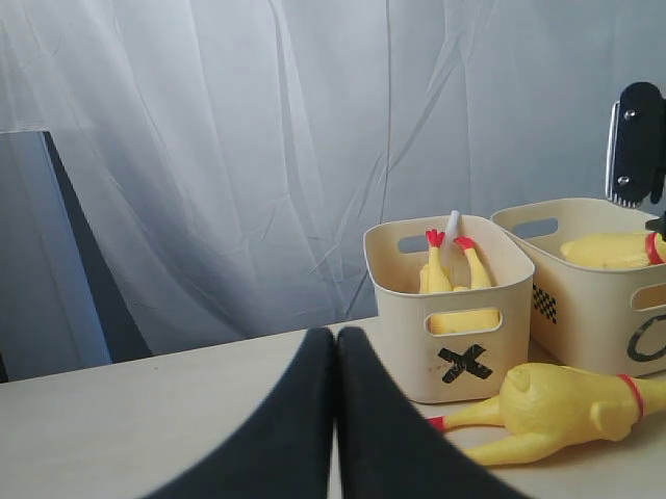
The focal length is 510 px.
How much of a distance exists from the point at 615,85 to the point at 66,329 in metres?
1.074

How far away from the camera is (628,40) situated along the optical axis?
84.0 cm

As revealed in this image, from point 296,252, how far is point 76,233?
39.2 centimetres

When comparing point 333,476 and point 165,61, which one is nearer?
point 333,476

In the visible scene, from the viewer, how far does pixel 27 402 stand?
67.2 centimetres

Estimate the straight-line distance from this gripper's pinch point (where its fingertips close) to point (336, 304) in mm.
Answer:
839

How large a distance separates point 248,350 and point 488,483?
0.700 metres

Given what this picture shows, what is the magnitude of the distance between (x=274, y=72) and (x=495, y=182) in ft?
1.385

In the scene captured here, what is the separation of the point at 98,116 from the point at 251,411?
0.532 metres

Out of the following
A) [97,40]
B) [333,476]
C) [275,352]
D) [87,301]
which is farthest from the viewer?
[87,301]

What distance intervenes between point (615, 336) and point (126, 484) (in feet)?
1.760

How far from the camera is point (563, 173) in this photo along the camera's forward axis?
0.907 metres

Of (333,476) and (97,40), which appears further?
(97,40)

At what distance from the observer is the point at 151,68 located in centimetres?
79.3

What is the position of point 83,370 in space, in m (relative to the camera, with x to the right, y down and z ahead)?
(-0.351, 0.205, 0.733)

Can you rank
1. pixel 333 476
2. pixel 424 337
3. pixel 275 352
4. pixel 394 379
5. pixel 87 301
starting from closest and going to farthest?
1. pixel 333 476
2. pixel 424 337
3. pixel 394 379
4. pixel 275 352
5. pixel 87 301

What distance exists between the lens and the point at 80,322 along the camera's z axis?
0.982 m

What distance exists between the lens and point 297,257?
91.4 centimetres

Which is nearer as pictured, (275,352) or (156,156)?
(275,352)

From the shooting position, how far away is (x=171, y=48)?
0.782 metres

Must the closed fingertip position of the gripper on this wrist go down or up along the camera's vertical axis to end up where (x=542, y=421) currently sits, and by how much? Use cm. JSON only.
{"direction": "down", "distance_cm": 14.6}

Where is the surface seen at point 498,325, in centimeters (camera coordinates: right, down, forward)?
(17.4, 10.4, 53.6)

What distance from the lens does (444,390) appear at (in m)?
0.566

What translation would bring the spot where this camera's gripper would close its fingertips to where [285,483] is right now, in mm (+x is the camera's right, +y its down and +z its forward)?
(-7, -2, -59)

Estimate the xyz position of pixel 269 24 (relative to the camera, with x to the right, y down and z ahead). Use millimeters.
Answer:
(-94, -302, 772)

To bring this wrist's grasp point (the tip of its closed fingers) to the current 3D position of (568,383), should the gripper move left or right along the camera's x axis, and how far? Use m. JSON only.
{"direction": "right", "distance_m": 0.219}

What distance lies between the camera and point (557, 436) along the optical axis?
18.42 inches
